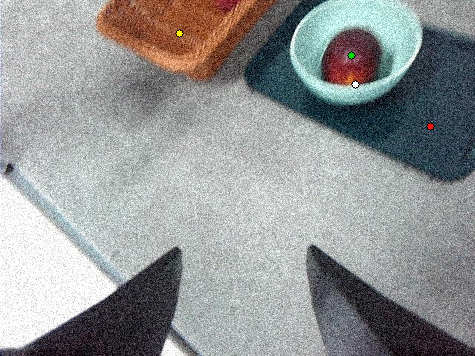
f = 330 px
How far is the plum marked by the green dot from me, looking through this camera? 0.319 m
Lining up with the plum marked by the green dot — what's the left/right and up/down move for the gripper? right: 0.102 m and up: 0.064 m
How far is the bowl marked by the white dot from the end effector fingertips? 0.261 m
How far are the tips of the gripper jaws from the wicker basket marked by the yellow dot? 0.428 m
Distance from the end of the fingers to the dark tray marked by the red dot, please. 0.284 m
